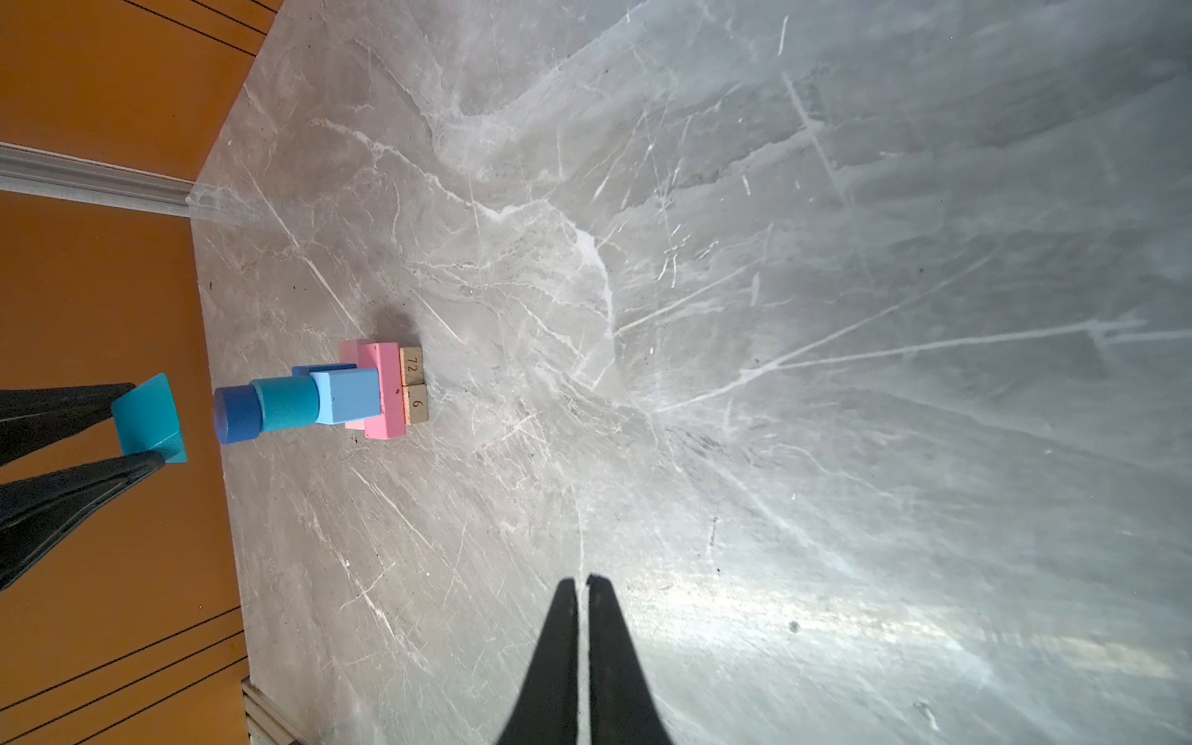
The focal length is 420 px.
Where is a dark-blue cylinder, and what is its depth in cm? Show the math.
Position in the image: (236, 412)
Edges: (235, 386), (240, 441)
Apparent size = √((240 - 235)² + (441 - 386)²) = 55 px
Physical size ≈ 2.9 cm
Distance = focal length · physical size / apparent size = 420 · 2.9 / 55 = 22.1 cm
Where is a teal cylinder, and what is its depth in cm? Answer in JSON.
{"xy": [288, 404], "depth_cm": 24.6}
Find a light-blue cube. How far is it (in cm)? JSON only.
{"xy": [349, 395], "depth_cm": 26.0}
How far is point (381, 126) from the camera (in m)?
0.310
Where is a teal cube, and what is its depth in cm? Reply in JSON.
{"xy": [150, 420], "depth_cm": 19.3}
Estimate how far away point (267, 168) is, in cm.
44.8
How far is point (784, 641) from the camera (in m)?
0.161
